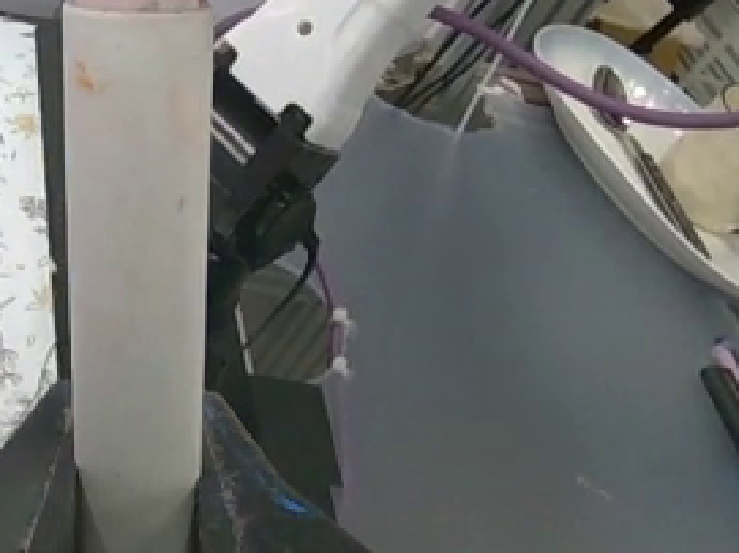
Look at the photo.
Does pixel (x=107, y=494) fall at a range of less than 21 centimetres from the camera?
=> Yes
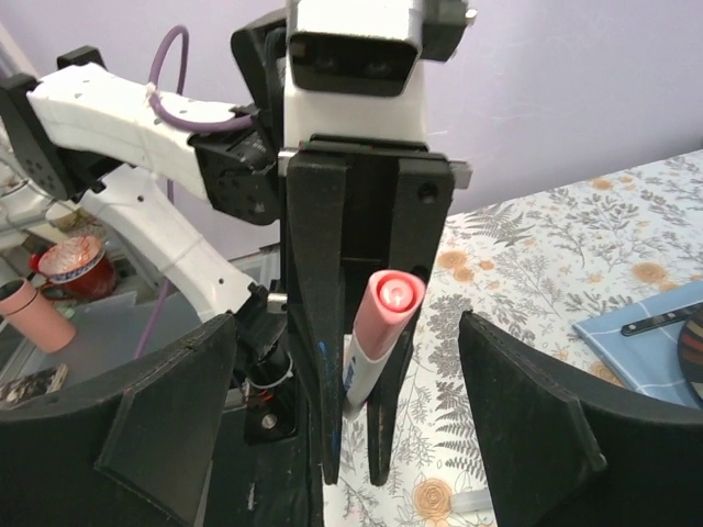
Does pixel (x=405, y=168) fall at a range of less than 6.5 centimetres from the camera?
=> No
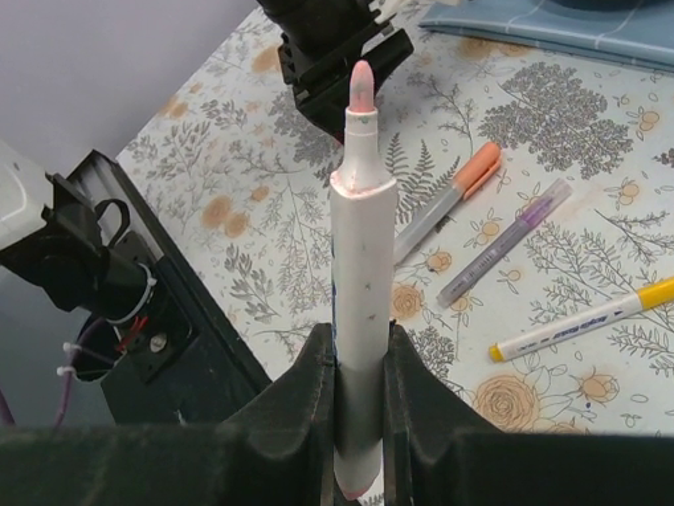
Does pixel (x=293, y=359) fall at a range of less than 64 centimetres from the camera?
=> Yes
